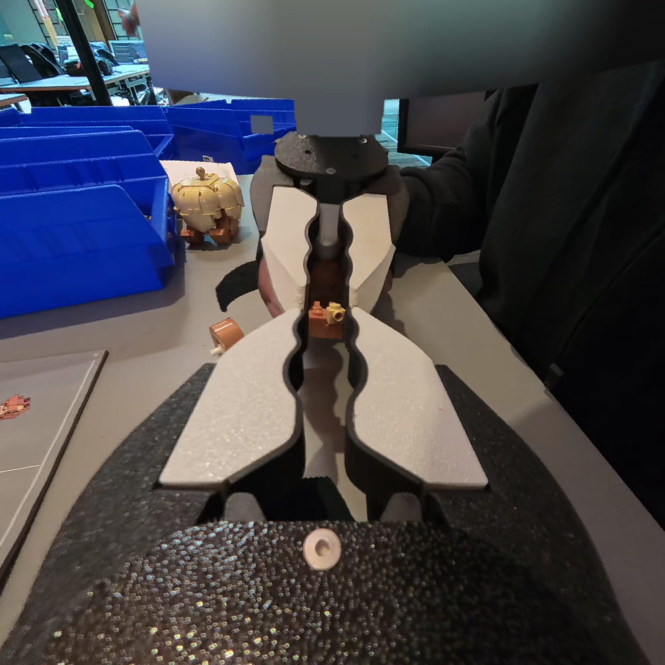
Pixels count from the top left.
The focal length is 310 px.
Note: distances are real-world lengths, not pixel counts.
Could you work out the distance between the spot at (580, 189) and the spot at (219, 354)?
274 mm.
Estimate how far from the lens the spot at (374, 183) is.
194 mm.
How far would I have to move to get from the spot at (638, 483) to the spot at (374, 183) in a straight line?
225 mm.
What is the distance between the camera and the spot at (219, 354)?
245 mm.
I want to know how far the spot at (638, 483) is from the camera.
171 mm.
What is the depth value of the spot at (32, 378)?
223 mm.
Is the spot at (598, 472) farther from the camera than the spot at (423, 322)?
No.
